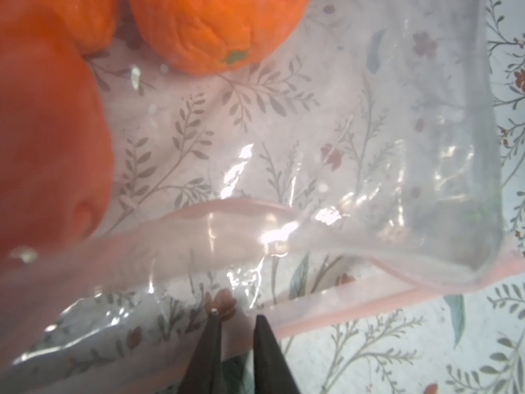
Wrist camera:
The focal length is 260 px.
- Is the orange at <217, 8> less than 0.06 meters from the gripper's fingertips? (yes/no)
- no
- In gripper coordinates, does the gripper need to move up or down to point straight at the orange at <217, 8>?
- up
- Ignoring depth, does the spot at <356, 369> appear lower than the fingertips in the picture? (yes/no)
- yes
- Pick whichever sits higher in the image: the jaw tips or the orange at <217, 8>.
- the orange at <217, 8>
